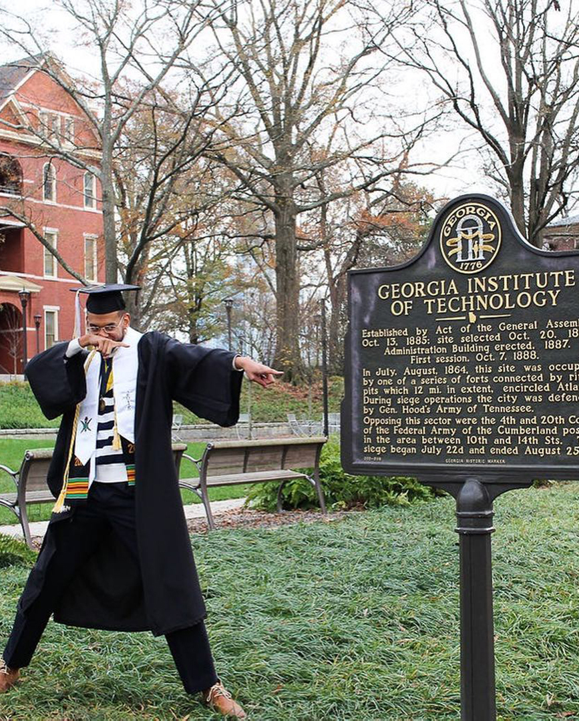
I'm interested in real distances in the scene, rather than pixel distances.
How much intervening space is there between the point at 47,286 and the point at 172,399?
4189 cm

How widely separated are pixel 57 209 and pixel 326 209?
10.8 meters

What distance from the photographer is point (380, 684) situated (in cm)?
461

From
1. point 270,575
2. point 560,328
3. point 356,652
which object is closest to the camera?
point 560,328

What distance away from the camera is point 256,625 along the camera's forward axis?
5.52 m

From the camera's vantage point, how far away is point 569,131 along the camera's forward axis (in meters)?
19.8

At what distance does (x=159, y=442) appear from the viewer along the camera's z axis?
4367mm

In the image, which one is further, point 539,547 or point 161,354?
point 539,547

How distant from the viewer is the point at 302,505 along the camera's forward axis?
37.9 ft

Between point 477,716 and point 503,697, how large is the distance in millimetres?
886

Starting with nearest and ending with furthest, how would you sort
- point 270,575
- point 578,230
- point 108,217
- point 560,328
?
point 560,328
point 270,575
point 108,217
point 578,230

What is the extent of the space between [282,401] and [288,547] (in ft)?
85.5

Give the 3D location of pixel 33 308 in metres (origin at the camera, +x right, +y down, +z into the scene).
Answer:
(-11.93, -2.41, 44.31)

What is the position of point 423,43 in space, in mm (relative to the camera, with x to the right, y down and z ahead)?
(2828, -6691, 20078)

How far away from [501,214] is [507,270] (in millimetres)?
234

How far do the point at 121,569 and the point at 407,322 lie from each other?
1.76 metres

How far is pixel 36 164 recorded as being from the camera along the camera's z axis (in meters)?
34.9

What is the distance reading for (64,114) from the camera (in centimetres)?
2448

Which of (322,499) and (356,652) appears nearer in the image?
(356,652)

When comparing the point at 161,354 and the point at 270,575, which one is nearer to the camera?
the point at 161,354

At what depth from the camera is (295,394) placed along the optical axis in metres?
34.6

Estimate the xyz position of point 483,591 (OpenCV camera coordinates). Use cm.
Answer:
(77, 92, 380)

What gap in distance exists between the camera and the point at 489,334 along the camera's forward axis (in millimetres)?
3949
